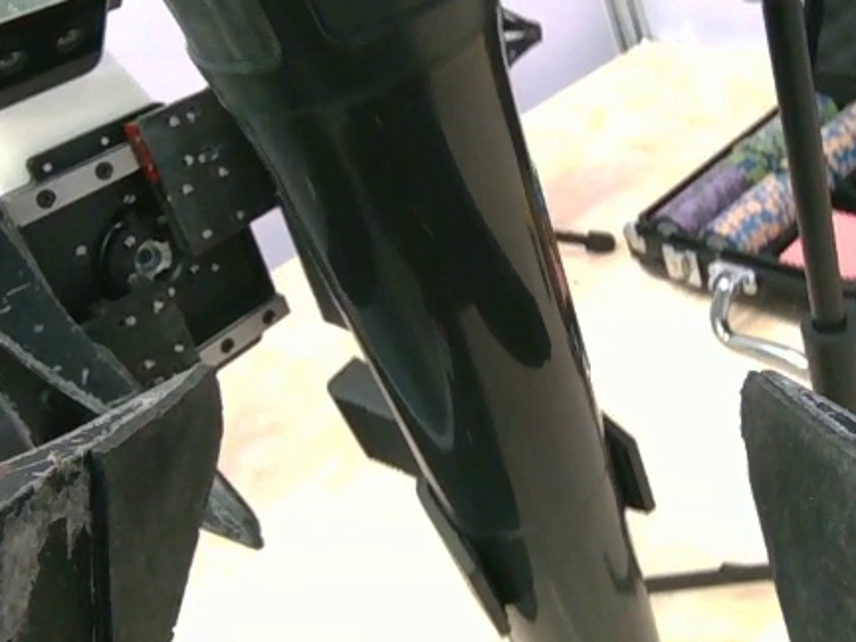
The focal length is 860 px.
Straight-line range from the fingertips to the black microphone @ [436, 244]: 0.040 m.
